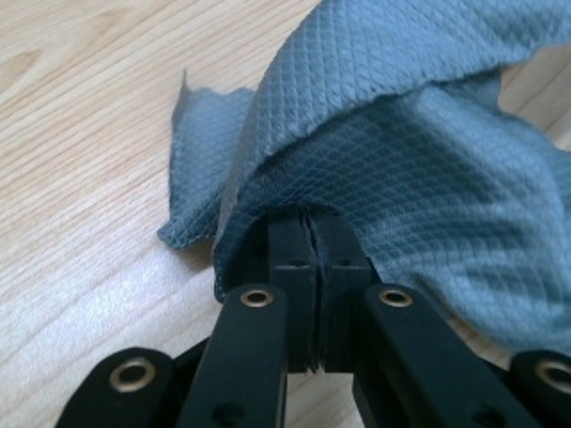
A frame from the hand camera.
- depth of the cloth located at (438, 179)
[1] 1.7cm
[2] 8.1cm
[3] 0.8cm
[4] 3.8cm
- 2
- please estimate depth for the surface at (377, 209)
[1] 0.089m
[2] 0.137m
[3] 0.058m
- 1
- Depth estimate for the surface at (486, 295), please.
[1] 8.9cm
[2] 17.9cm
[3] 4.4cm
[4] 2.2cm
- 1
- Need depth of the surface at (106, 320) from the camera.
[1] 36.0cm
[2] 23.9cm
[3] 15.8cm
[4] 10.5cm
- 4
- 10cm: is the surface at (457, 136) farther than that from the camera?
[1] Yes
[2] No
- 2
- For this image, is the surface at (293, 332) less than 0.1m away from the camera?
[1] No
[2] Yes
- 2
